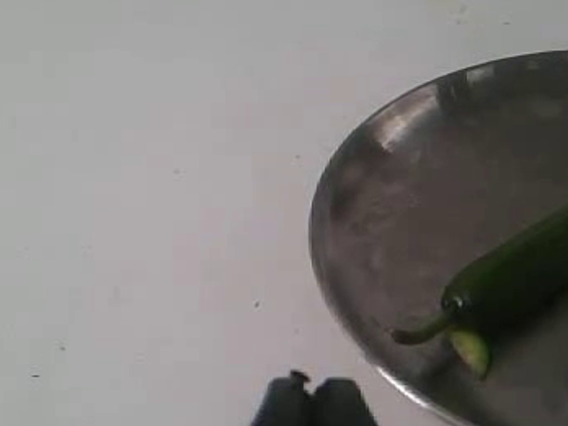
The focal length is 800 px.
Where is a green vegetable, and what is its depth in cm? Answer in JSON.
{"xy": [511, 283], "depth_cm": 29.9}
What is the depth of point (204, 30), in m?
0.562
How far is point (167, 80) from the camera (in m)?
0.507
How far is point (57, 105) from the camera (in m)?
0.497
